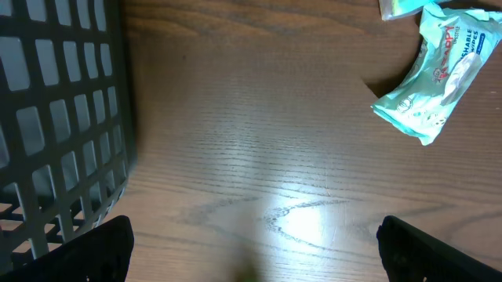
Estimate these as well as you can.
### Would you need to slide right to line up with the teal wipes packet at column 460, row 32? Return JSON.
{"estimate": true}

### Suppose you drive the end effector forward by 8 cm. Would you still come up short of the teal wipes packet at column 460, row 32? Return JSON.
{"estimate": true}

### To aim straight at the teal wipes packet at column 460, row 32, how far up or down in the tool frame should the gripper travel (cm)? A rough figure will do. Return JSON. Count up as positive.
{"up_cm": 6}

